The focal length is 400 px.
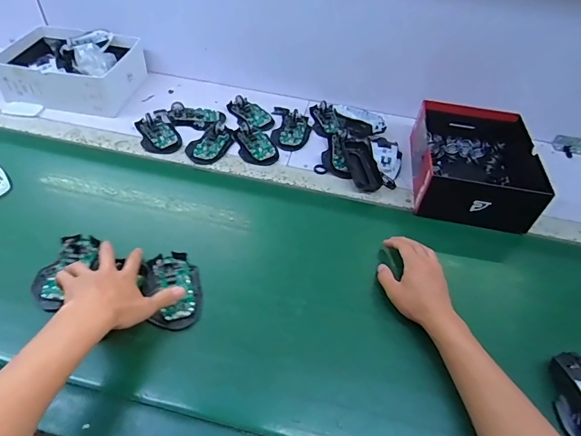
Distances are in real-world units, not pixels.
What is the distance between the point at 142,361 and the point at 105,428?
0.079 m

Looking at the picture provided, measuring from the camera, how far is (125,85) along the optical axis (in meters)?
0.828

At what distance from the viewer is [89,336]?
1.270ft

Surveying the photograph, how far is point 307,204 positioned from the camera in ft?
2.194

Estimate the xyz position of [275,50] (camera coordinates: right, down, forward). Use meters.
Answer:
(-0.044, -0.484, 1.151)

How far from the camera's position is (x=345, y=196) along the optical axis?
0.701m

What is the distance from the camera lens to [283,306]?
549 mm

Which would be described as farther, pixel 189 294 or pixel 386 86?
pixel 386 86

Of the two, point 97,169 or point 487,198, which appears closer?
point 487,198

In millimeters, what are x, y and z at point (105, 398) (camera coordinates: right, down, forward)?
(-211, 206, 449)

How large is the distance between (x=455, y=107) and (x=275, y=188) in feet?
1.276

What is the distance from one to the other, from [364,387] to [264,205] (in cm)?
31.6

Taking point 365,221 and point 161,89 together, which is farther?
point 161,89

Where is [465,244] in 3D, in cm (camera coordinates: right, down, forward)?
(27.7, 4.1, 63.9)

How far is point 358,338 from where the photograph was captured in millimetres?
526

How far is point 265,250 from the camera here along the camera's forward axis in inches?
23.84

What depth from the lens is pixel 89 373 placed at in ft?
1.505

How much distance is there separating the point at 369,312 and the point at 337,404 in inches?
5.17

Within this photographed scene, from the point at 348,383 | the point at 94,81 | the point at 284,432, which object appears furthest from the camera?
the point at 94,81

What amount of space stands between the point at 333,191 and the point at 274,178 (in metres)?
0.108

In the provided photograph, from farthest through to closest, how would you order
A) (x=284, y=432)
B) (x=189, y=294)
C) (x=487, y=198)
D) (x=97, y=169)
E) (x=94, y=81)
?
1. (x=94, y=81)
2. (x=97, y=169)
3. (x=487, y=198)
4. (x=189, y=294)
5. (x=284, y=432)

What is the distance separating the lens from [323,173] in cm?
72.5

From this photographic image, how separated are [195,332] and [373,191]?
388 millimetres
